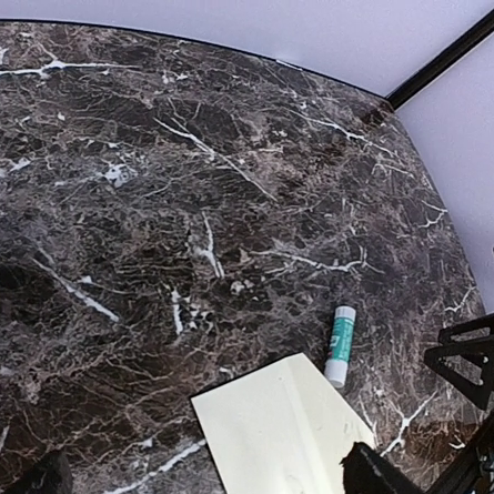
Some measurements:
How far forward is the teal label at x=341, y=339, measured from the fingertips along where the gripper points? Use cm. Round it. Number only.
25
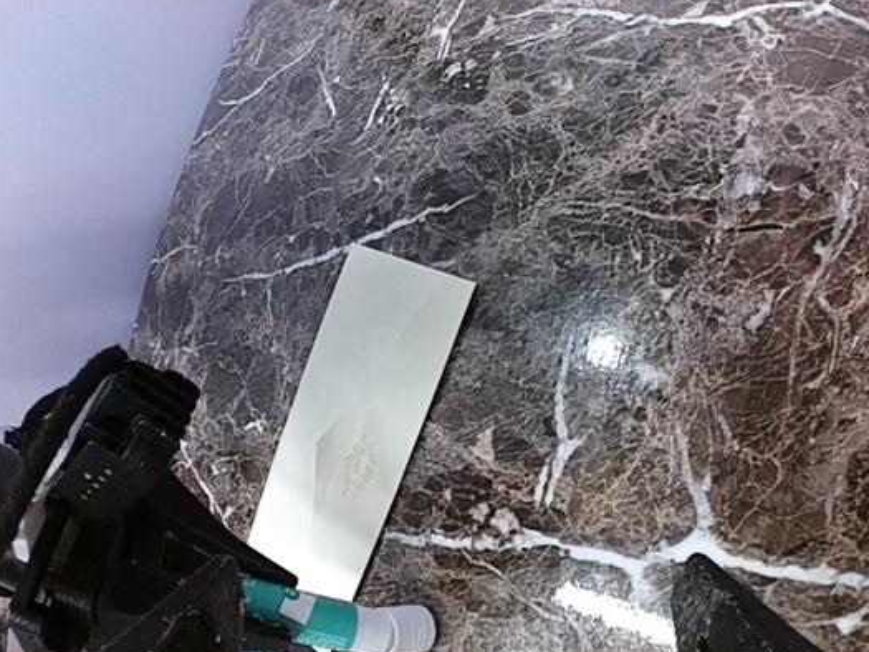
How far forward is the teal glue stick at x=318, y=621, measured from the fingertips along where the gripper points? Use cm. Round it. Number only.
6
